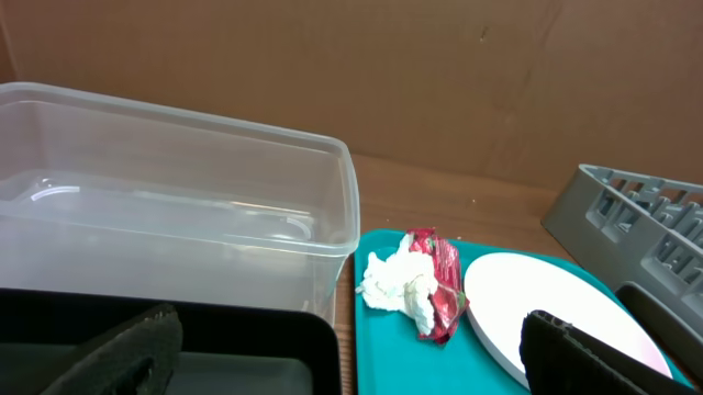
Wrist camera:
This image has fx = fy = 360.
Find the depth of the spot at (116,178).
About 379 millimetres
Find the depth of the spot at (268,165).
About 384 millimetres
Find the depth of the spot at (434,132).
About 616 millimetres
